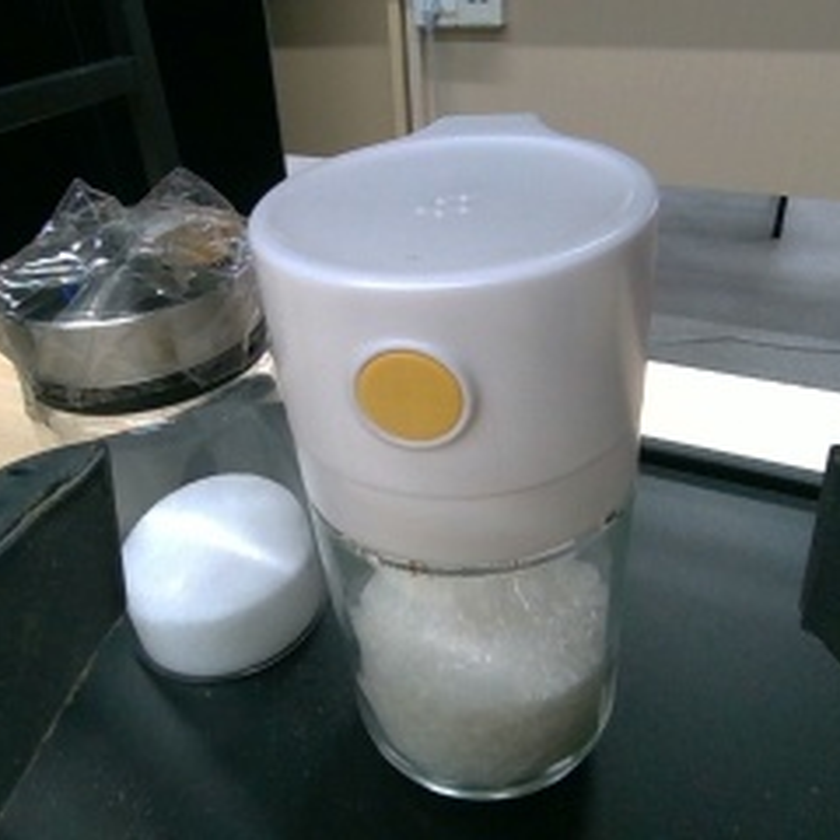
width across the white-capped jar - 54 mm
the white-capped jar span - 134 mm
